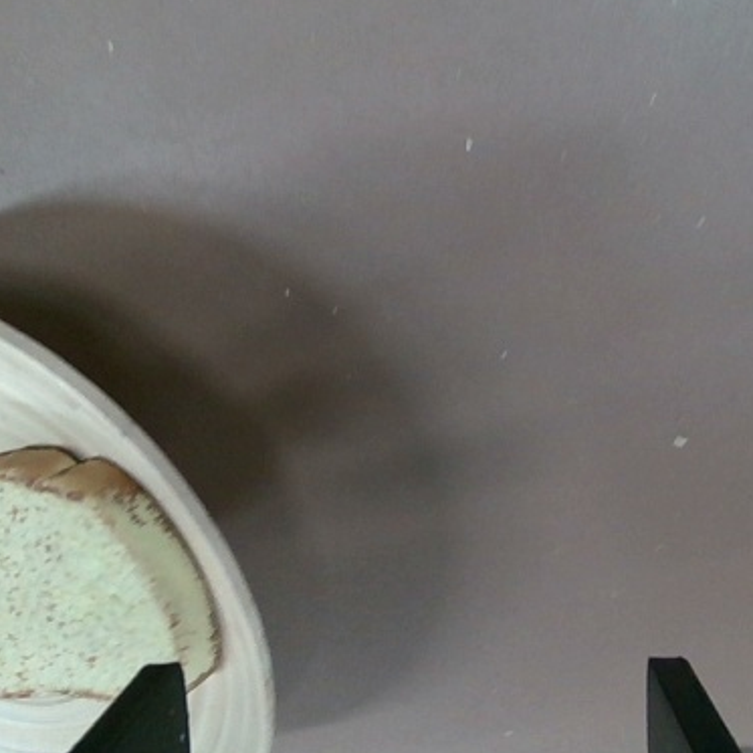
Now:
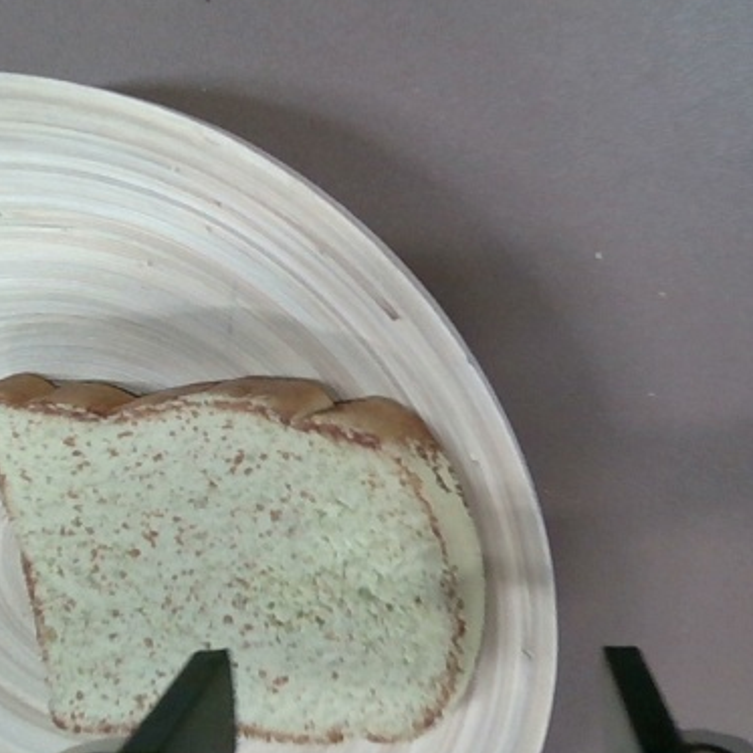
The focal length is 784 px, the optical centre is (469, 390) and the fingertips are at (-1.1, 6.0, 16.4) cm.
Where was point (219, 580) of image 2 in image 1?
[34, 593]
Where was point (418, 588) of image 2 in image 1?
[139, 594]
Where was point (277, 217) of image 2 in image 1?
out of view
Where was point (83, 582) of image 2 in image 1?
out of view
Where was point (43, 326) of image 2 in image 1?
out of view
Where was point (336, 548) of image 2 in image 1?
[87, 568]
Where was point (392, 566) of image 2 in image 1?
[121, 579]
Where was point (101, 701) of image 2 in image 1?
out of view
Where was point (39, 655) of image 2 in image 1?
out of view
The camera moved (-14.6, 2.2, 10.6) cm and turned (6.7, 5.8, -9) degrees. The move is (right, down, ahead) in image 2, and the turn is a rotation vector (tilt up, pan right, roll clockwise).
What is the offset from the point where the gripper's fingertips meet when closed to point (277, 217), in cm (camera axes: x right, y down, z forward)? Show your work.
In image 1: out of view, so can't triangulate
Estimated depth ≈ 18.9 cm
Right of the camera = (x − centre x) × depth ÷ focal length = (277 − 469) × 18.9 ÷ 784 = -4.6 cm
Down from the camera = (y − centre y) × depth ÷ focal length = (217 − 390) × 18.9 ÷ 784 = -4.2 cm
Offset = (right, down, depth) − fingertips = (-4.6, -4.2, 18.9) − (-1.1, 6.0, 16.4) = (-3.5, -10.2, 2.5) cm
If I closed now, would that point be between the fingertips? no
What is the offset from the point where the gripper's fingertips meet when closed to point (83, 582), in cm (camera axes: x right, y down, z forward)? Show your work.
In image 1: out of view, so can't triangulate
Estimated depth ≈ 22.9 cm
Right of the camera ≈ -11.4 cm
Down from the camera ≈ 5.7 cm
Offset = (right, down, depth) − fingertips = (-11.4, 5.7, 22.9) − (-1.1, 6.0, 16.4) = (-10.3, -0.3, 6.5) cm
If I closed now, would that point be between the fingertips? no
